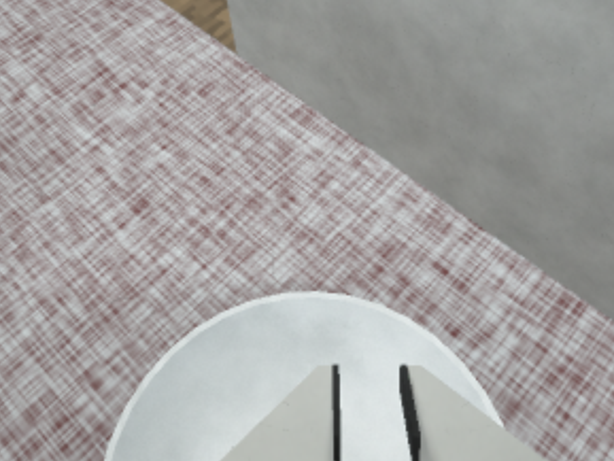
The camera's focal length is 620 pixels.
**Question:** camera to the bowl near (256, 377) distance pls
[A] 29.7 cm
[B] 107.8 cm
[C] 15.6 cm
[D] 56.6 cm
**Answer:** [A]

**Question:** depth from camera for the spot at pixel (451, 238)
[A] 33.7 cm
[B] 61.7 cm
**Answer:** [A]

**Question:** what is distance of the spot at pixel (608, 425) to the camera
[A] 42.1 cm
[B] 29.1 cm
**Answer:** [B]

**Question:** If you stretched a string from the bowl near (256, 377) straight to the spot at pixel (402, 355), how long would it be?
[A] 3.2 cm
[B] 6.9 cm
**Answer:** [B]

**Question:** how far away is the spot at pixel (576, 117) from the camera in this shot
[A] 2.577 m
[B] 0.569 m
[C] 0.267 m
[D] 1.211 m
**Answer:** [B]

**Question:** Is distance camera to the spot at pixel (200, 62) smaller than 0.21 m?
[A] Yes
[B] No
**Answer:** [B]

